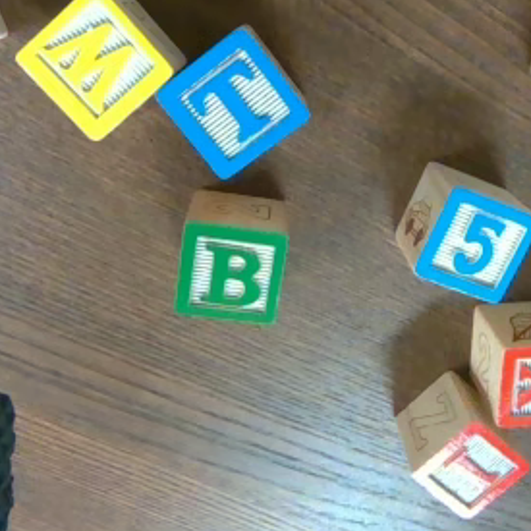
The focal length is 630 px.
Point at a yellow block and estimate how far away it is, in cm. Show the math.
Position in the image: (99, 58)
Edges: (60, 15), (142, 103)
Apparent size = √((142 − 60)² + (103 − 15)²) = 120 px
Physical size ≈ 3.0 cm
Depth = focal length × physical size / apparent size = 630 × 3.0 / 120 = 15.8 cm
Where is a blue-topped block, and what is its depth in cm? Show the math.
Position in the image: (232, 103)
Edges: (189, 138), (281, 68)
Apparent size = √((281 − 189)² + (138 − 68)²) = 116 px
Physical size ≈ 3.1 cm
Depth = focal length × physical size / apparent size = 630 × 3.1 / 116 = 16.8 cm
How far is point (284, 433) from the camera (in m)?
0.237
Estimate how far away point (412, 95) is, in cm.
20.2
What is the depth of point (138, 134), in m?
0.200
